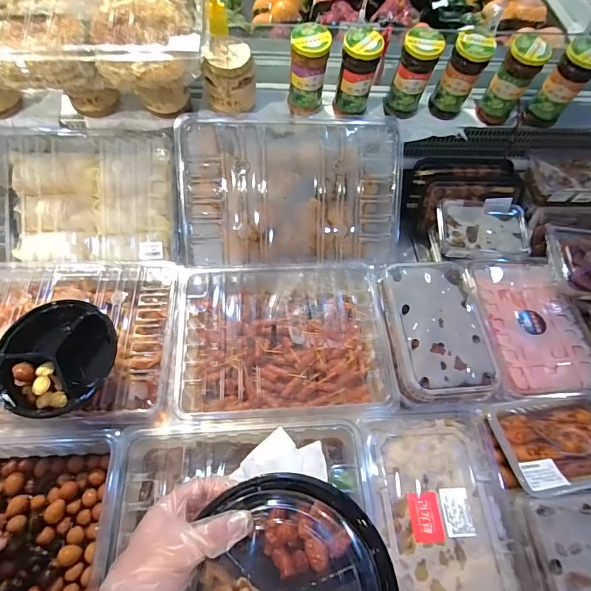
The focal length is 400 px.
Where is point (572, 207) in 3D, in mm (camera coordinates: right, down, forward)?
(556, -177, 799)

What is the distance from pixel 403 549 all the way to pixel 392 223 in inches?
20.50

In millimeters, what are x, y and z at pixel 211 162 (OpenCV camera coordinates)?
(-145, -229, 685)

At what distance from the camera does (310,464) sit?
388mm

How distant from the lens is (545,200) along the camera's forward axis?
0.791 metres

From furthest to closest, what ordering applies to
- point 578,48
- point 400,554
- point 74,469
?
point 578,48 → point 74,469 → point 400,554

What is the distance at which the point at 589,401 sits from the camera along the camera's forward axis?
645 millimetres

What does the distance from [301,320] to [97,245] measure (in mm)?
405

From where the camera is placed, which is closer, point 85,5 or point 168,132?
point 85,5

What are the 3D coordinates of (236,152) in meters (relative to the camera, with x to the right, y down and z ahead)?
(-0.102, -0.246, 0.683)

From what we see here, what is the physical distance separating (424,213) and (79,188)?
26.50 inches

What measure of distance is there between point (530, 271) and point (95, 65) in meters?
0.825

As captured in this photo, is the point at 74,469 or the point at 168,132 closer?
the point at 74,469

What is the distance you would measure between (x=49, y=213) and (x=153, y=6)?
391 millimetres

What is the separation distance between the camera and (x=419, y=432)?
23.83 inches

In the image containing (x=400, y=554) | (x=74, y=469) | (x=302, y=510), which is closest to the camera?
(x=302, y=510)

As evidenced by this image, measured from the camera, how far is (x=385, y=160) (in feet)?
2.341

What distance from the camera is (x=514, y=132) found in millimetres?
786

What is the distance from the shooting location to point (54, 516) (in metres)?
0.550

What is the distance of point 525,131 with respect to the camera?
784 mm

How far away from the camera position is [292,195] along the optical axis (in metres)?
0.714

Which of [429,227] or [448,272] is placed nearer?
[448,272]

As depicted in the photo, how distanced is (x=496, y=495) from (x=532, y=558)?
0.079m
